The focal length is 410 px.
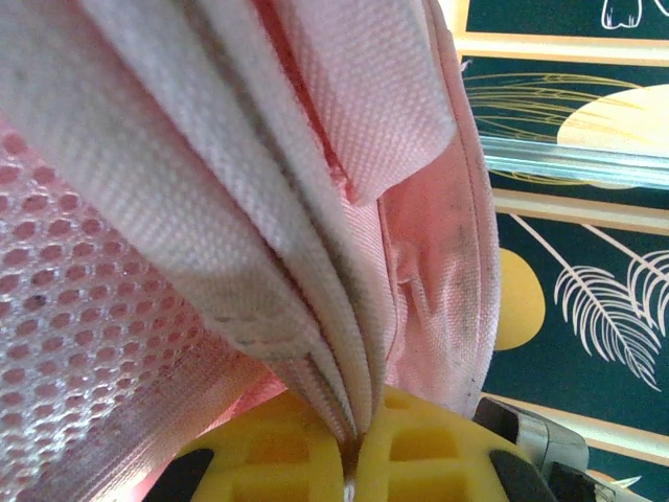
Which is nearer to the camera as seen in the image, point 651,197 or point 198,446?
point 198,446

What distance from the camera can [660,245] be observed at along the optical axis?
0.667m

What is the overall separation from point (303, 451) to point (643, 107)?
0.685 m

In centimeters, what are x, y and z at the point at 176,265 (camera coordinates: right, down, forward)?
(-2.2, 0.2, 5.8)

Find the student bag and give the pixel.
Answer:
(345, 188)

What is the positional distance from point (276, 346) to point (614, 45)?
570mm

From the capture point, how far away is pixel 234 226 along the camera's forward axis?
5.7 centimetres

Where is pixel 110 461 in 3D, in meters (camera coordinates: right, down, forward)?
(-0.042, 0.039, 0.077)

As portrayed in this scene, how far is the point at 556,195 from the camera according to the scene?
71.4cm

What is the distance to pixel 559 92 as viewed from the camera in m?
0.561

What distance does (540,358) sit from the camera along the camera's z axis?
67.3 cm

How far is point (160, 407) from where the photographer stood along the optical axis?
8.1cm

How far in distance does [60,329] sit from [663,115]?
729 mm

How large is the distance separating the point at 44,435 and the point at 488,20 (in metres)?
0.543

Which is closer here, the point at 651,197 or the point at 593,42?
the point at 593,42

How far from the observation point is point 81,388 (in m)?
0.072

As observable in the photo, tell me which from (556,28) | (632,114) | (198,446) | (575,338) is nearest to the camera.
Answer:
(198,446)

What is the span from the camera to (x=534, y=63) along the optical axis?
20.29 inches
